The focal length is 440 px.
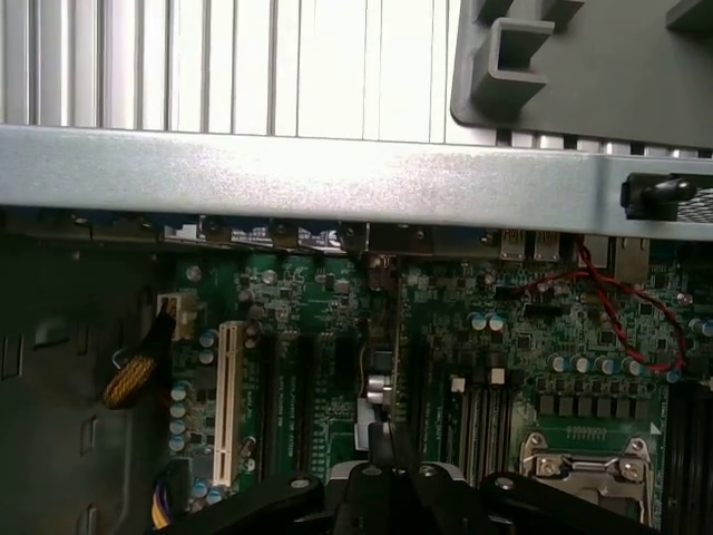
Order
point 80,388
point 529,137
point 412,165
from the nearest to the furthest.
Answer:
point 412,165 → point 80,388 → point 529,137

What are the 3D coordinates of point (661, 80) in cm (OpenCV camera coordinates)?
(17.6, -11.0, 24.9)

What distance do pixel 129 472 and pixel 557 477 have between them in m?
0.22

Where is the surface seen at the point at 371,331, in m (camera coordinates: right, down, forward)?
(0.008, 0.029, 0.215)

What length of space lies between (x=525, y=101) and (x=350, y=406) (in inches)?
7.57

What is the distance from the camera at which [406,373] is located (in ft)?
0.79

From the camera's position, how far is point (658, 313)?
0.24 metres

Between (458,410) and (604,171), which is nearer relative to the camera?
(604,171)

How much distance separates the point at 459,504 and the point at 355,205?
65 millimetres

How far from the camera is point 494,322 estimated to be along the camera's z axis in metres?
0.23

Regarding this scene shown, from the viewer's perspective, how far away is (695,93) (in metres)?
0.25

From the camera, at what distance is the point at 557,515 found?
87 millimetres

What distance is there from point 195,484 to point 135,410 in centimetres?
5.5

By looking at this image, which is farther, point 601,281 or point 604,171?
point 601,281

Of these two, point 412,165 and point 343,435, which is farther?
point 343,435

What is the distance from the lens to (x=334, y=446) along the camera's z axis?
0.24 m

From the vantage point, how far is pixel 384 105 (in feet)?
0.85

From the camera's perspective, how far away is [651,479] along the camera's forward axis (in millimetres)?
238

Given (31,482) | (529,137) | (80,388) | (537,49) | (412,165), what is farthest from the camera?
(529,137)

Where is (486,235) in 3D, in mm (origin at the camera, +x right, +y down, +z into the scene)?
(39, -11, 130)

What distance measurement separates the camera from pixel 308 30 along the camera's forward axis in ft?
0.85

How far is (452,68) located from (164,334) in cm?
21.5

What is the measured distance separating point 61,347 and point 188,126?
0.15 meters
